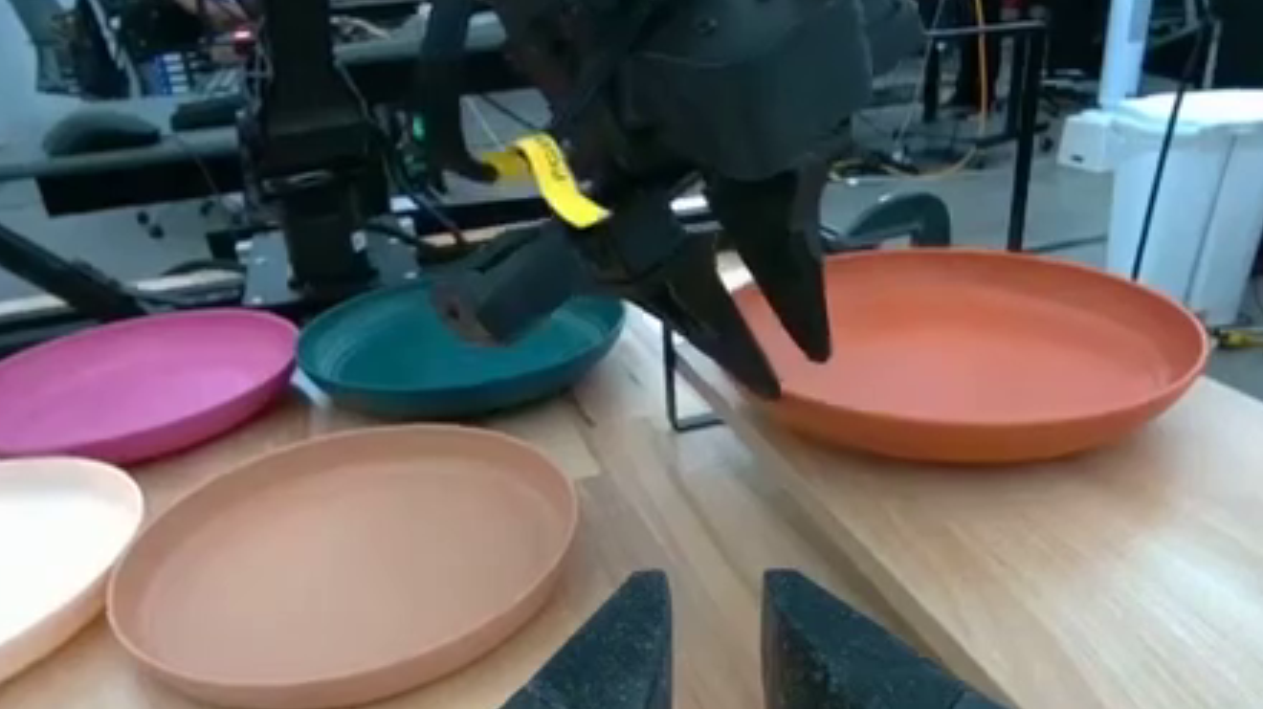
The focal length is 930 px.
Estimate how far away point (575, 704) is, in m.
0.071
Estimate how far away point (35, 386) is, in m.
0.556
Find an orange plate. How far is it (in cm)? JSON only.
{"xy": [1017, 354], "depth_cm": 42.0}
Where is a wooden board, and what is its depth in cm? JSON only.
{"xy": [1252, 609], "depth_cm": 26.8}
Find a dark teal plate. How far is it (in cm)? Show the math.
Location: (386, 357)
Edges: (299, 350), (609, 350)
Span in the image = 609 - 299 = 310 px
True span ~ 18.9 cm
Depth = focal length * true span / span in the image = 930 * 18.9 / 310 = 56.7 cm
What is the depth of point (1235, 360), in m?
2.306
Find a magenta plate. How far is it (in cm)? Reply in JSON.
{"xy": [130, 391], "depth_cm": 56.2}
